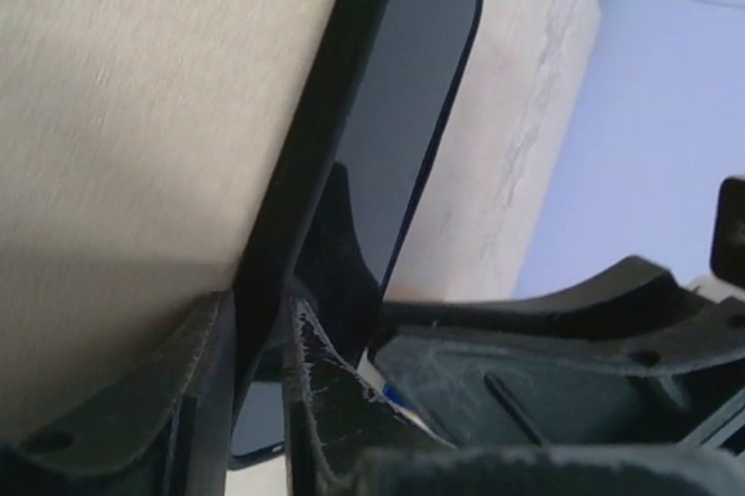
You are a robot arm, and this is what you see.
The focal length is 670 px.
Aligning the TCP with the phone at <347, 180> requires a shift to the right.
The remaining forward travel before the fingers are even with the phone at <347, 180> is 3 cm.
